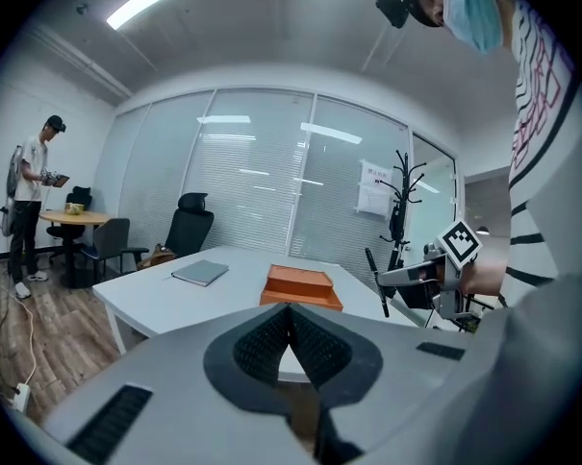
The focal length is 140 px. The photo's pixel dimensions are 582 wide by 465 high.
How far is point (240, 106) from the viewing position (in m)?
1.164

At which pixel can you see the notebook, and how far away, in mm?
[200,272], 512 mm

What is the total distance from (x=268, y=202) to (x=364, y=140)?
1116 mm

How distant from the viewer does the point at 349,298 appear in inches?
22.49

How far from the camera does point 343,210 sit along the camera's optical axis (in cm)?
123.1

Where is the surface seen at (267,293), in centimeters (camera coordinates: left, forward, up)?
(8.1, 48.7, -21.7)

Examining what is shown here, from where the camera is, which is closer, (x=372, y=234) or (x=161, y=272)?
(x=161, y=272)

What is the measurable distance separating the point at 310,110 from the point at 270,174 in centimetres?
79.0

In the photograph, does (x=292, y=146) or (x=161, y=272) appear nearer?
(x=161, y=272)

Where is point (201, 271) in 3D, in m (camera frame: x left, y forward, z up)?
(0.363, 0.523, -0.159)

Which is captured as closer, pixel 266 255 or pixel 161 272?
pixel 161 272

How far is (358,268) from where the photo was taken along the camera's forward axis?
49.37 inches

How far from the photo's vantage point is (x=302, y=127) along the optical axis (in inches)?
46.80

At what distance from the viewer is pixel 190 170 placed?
117.9cm

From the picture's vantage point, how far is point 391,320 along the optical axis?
403 millimetres

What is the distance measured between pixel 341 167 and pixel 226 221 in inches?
44.48

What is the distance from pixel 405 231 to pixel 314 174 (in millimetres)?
1062

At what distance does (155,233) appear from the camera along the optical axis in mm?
1187
